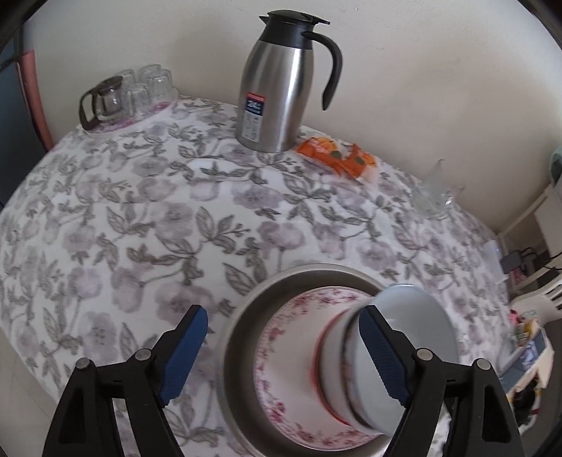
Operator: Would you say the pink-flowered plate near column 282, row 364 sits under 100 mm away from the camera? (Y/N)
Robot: N.
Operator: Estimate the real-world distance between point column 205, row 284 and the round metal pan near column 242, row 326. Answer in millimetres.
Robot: Approximately 91 mm.
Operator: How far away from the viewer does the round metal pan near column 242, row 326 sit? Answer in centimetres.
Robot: Approximately 19.7 cm.
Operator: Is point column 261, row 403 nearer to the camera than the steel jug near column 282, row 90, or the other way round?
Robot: Point column 261, row 403.
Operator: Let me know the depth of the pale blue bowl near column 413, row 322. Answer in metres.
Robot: Approximately 0.153 m.
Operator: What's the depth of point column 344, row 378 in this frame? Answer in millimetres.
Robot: Approximately 113 mm.
